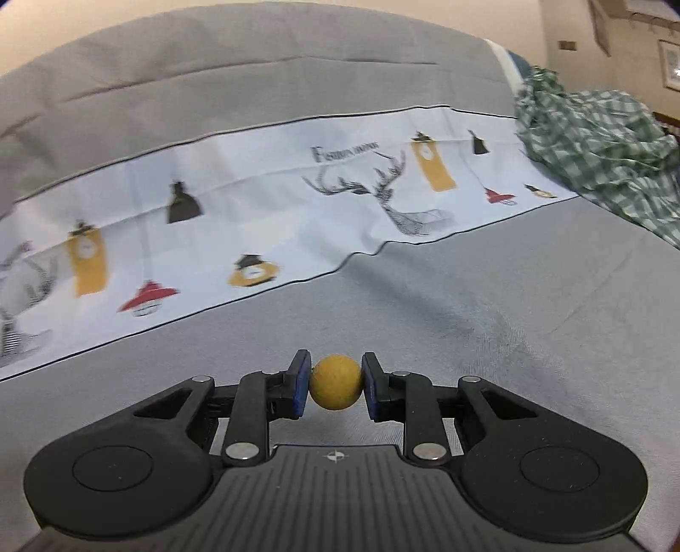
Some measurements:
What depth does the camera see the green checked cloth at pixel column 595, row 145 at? 0.530 m
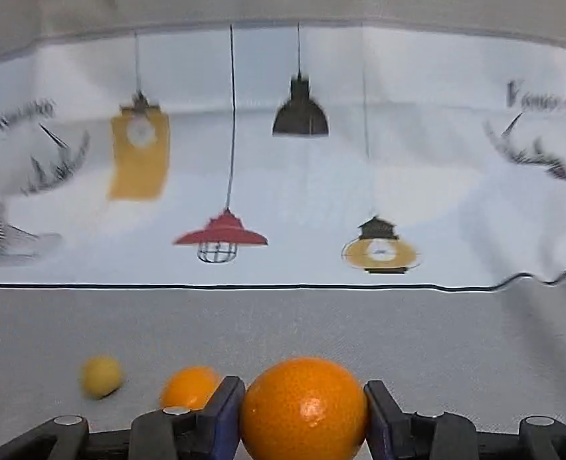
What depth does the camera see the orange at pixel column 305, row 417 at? 0.113 m
